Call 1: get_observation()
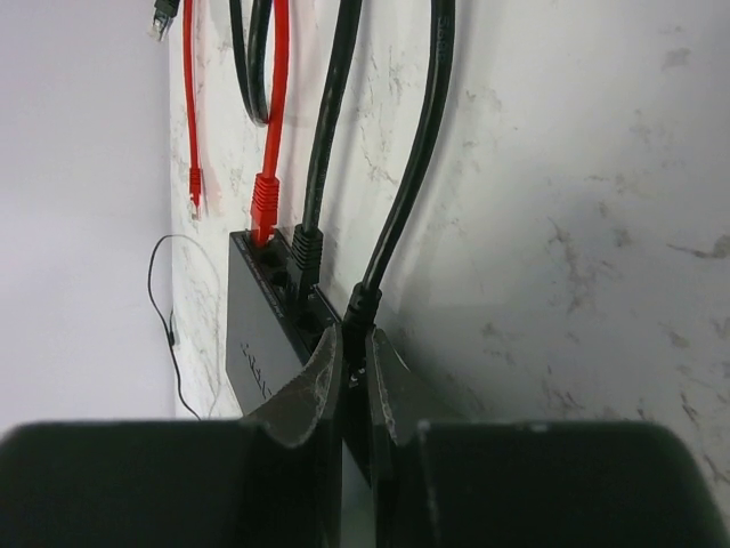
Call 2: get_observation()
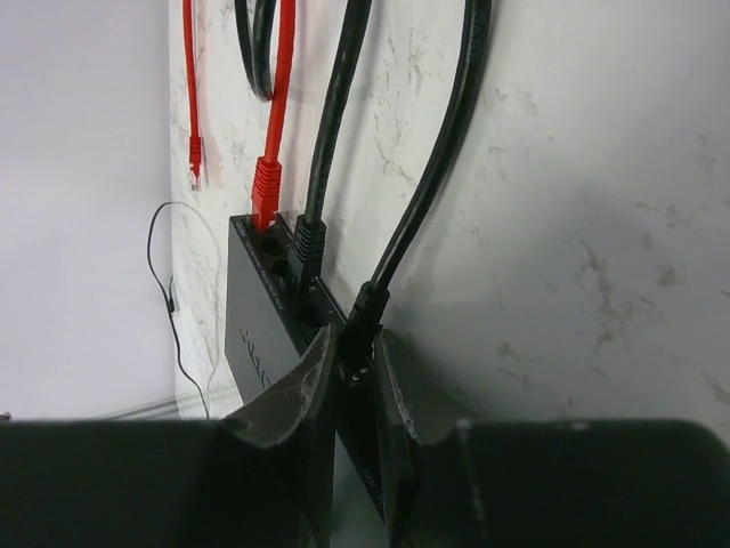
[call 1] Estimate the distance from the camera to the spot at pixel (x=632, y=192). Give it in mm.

approx. 77mm

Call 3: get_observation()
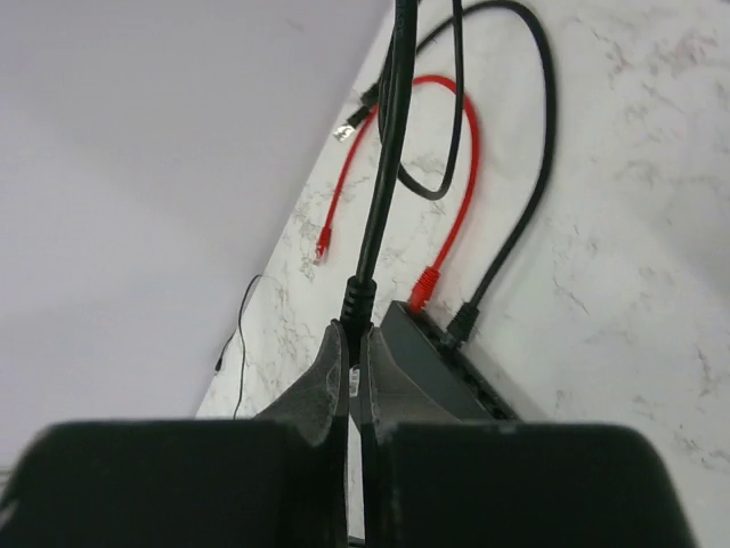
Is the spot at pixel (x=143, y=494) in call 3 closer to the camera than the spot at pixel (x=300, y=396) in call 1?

yes

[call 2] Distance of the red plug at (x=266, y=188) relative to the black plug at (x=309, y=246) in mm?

approx. 44mm

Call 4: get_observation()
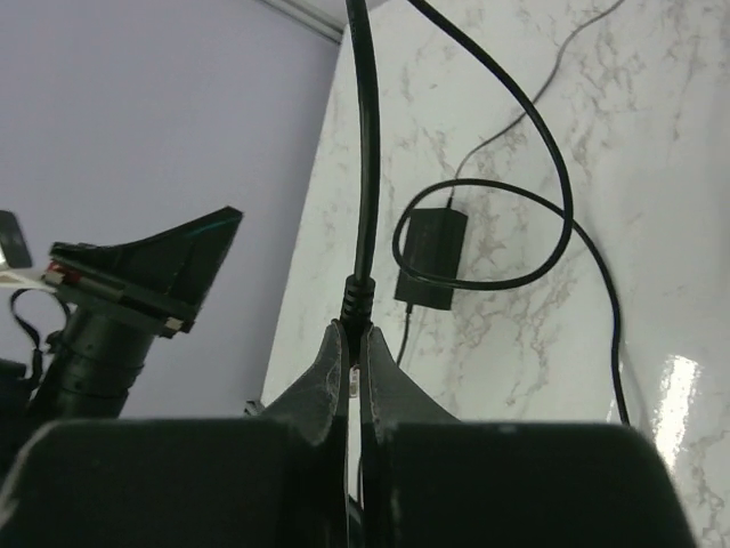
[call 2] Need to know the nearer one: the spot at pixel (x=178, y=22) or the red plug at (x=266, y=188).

the red plug at (x=266, y=188)

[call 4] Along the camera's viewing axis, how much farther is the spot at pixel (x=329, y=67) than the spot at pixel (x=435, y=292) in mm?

approx. 385mm

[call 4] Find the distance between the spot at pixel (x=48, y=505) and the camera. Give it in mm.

approx. 30mm

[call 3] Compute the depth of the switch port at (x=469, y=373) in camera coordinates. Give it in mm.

approx. 270mm

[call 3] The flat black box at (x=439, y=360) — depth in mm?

approx. 272mm

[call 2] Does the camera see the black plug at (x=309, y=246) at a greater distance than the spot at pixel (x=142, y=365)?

no

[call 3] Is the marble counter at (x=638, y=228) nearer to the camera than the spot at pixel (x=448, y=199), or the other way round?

the marble counter at (x=638, y=228)

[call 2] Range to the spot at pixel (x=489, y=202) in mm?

approx. 103mm

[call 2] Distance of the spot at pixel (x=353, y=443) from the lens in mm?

approx. 136mm

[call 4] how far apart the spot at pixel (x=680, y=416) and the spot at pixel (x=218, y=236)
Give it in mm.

approx. 341mm

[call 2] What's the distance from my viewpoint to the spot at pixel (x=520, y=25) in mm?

approx. 88mm

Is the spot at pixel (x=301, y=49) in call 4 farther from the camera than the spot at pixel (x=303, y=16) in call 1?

yes

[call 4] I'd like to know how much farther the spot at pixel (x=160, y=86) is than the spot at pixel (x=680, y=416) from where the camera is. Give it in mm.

approx. 399mm

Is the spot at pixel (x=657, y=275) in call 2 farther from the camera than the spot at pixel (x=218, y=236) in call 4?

no

